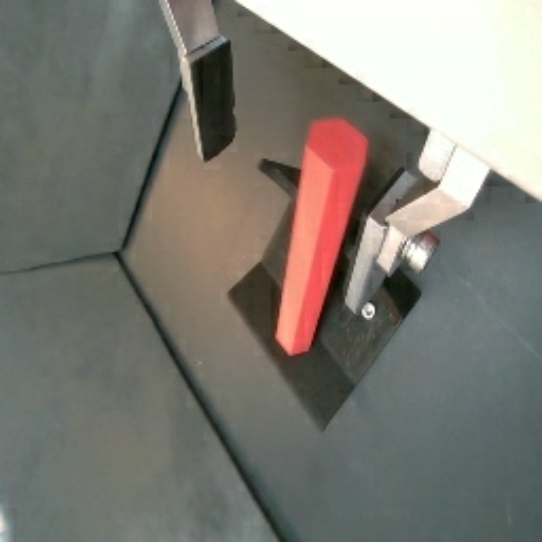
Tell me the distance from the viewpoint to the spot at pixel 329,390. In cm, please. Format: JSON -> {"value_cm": 27.0}
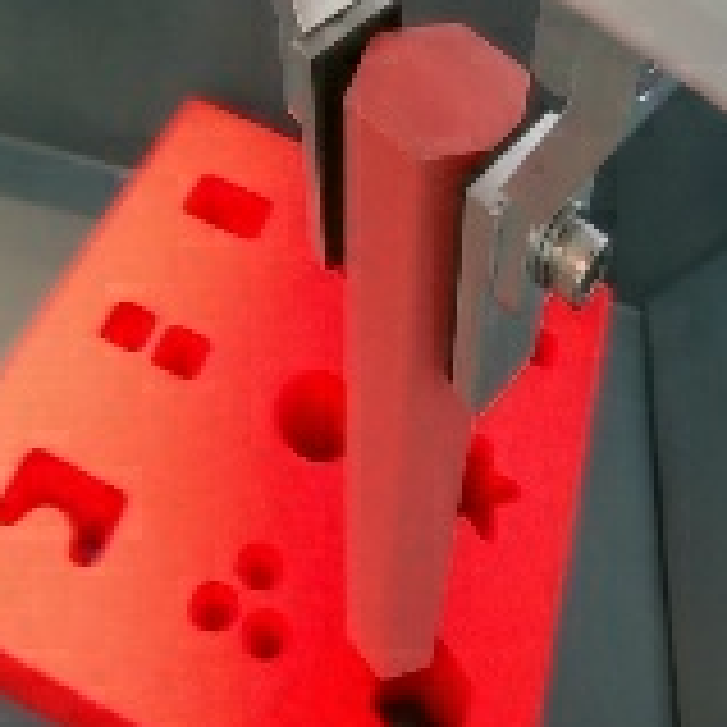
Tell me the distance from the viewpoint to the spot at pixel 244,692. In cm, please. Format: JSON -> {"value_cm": 23.7}
